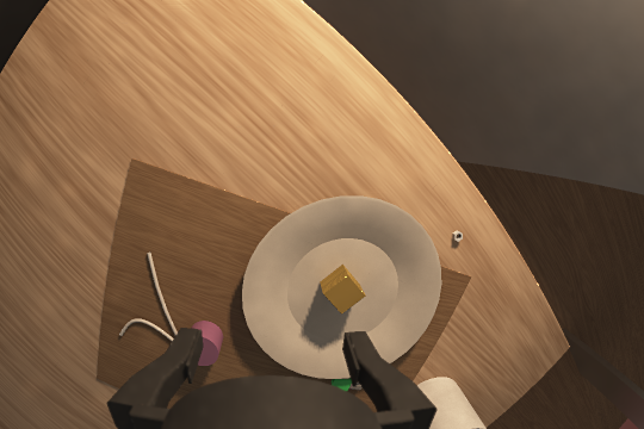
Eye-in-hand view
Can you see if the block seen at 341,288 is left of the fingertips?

nope

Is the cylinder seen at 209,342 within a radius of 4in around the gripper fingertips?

nope

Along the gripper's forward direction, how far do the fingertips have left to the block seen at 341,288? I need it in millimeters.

127mm

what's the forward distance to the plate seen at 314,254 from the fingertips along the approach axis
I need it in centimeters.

15.6cm

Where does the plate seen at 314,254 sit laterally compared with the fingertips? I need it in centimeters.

right by 3.7cm

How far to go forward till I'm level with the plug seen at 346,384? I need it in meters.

0.143m

